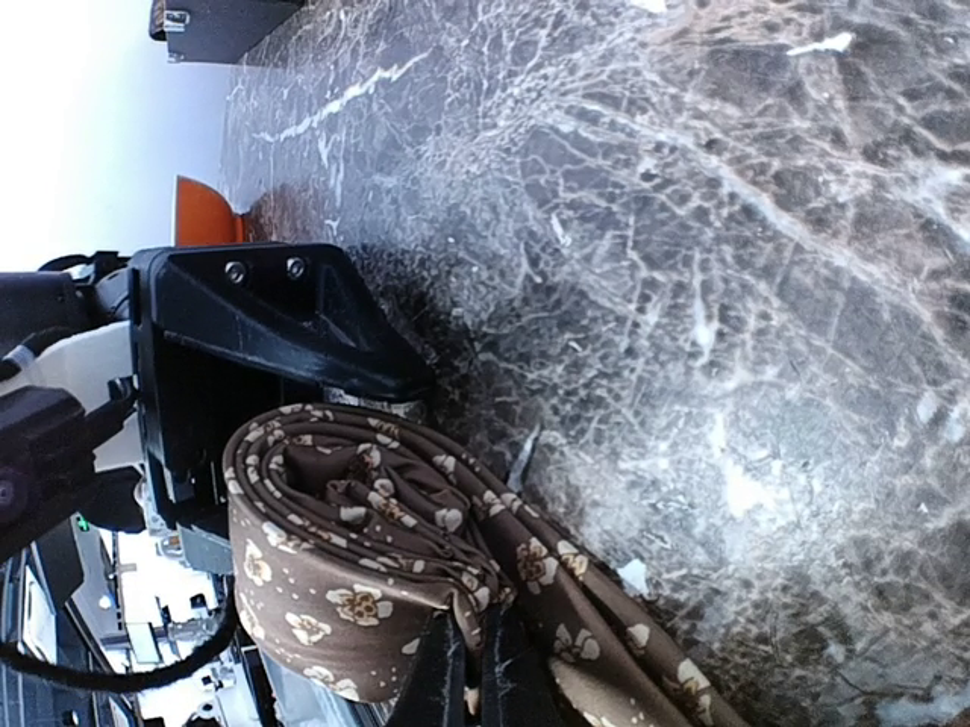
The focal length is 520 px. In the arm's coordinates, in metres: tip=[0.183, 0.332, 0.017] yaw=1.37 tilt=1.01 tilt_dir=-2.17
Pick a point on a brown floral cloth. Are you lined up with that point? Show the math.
Brown floral cloth: pixel (369, 526)
Spot straight below the gripper: (472, 627)
Offset right in the image ≈ -0.011 m
Offset up in the image ≈ 0.021 m
Image right, in the arm's axes = (cos(yaw), sin(yaw)) = (cos(1.37), sin(1.37)) = (0.199, 0.980)
Image up, in the arm's axes = (-sin(yaw), cos(yaw)) = (-0.980, 0.199)
Move = offset right × image right + offset up × image up = -0.011 × (0.199, 0.980) + 0.021 × (-0.980, 0.199) = (-0.023, -0.007) m
Goal = tip + move = (0.183, 0.332) + (-0.023, -0.007) = (0.160, 0.325) m
Distance to move = √((-0.023)² + (-0.007)²) = 0.024 m
Lined up (within 0.02 m)? 0.024 ≥ 0.02, so no
